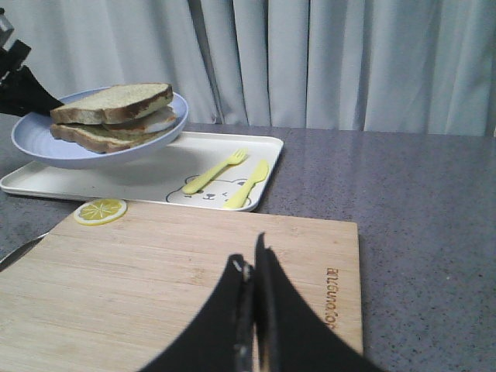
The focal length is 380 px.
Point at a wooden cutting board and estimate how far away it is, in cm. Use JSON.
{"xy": [98, 297], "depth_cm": 32.4}
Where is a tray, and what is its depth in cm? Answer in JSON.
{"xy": [156, 177], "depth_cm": 56.8}
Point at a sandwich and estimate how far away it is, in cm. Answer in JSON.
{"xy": [119, 118], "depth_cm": 47.5}
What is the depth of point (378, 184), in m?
0.54
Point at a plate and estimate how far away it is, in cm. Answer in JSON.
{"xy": [32, 137], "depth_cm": 52.0}
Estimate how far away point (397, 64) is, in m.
0.67
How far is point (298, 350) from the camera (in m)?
0.07
